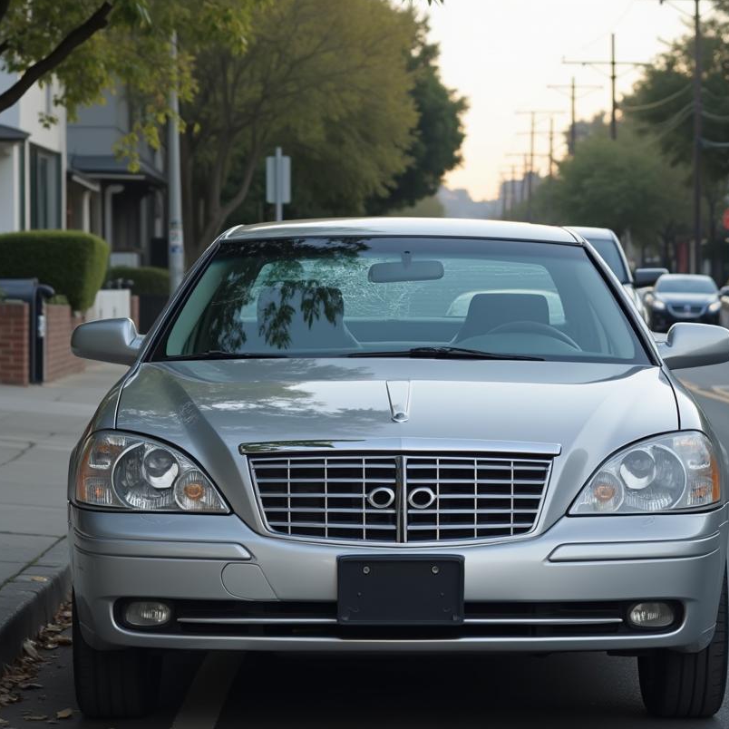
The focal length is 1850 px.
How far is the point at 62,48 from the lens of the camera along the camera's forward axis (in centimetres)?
1443

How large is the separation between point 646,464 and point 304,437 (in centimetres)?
102

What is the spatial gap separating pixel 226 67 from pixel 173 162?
647 inches

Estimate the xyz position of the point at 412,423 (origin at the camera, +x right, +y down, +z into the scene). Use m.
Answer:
(0.14, 0.17, 5.40)

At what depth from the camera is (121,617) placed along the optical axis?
5.45 metres

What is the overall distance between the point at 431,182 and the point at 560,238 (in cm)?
6386

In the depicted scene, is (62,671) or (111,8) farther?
(111,8)

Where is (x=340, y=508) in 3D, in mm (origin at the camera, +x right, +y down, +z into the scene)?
(-69, 411, 5312)

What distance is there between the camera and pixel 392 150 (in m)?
48.0

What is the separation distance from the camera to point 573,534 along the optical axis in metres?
5.29

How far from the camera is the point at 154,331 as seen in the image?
260 inches

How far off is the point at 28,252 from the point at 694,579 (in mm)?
18265

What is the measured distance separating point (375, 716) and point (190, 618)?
861mm

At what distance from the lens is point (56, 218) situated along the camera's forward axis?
34893mm

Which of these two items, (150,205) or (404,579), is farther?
(150,205)

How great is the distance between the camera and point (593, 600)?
5.31 metres

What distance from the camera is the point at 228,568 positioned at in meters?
5.27

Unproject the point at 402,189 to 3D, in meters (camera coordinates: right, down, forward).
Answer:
(1.38, -6.42, 68.15)

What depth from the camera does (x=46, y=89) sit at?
33071 mm

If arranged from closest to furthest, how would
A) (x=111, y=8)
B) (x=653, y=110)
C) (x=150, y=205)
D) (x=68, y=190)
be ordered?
1. (x=111, y=8)
2. (x=68, y=190)
3. (x=150, y=205)
4. (x=653, y=110)

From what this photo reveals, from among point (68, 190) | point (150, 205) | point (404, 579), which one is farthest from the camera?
point (150, 205)

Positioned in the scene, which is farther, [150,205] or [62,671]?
[150,205]

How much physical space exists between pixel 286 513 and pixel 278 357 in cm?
105
